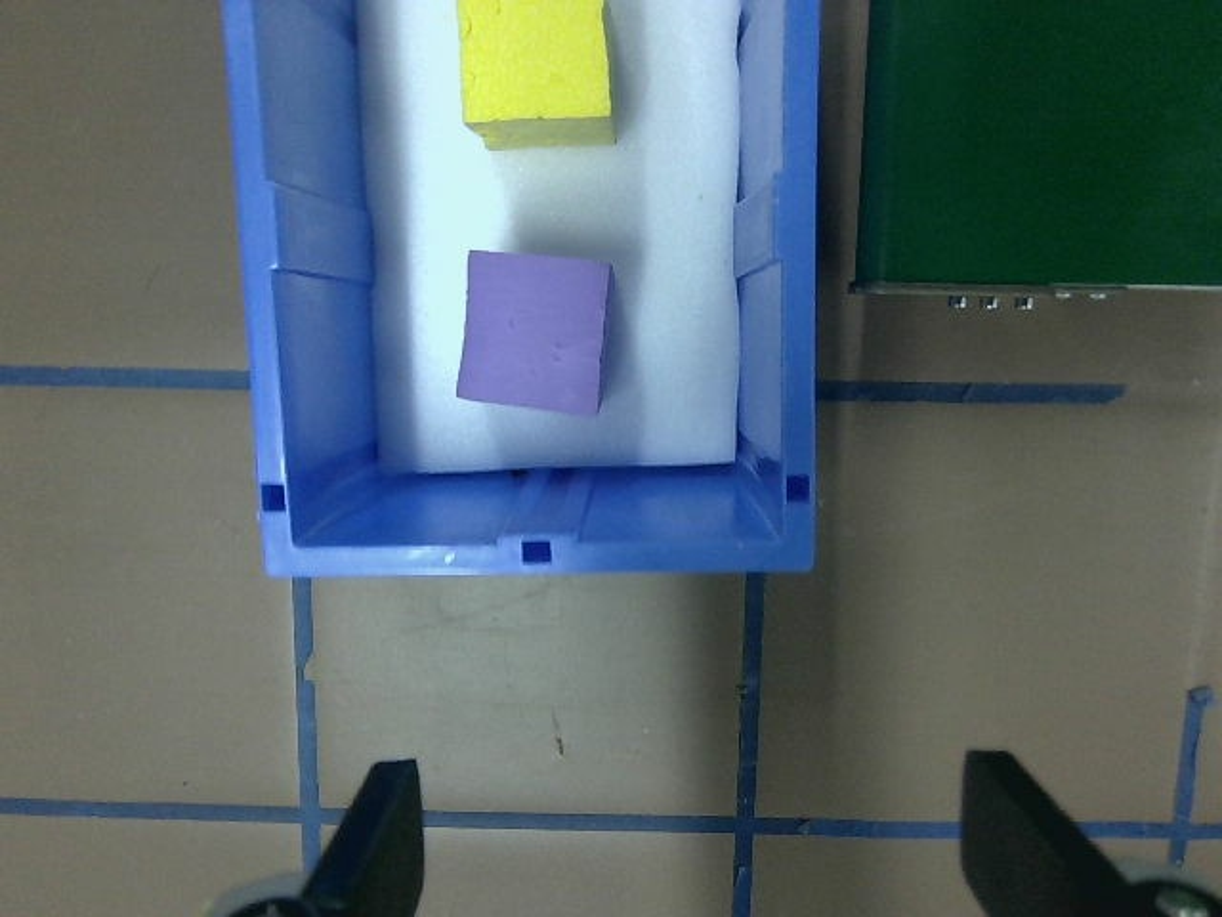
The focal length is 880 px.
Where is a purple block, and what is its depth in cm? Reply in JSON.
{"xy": [537, 331], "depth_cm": 35.5}
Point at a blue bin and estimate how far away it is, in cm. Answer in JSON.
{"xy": [308, 287], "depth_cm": 33.8}
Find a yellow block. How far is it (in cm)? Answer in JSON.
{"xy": [537, 65], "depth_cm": 33.8}
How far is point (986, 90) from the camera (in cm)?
35.9
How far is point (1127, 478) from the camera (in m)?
0.45
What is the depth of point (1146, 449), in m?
0.45
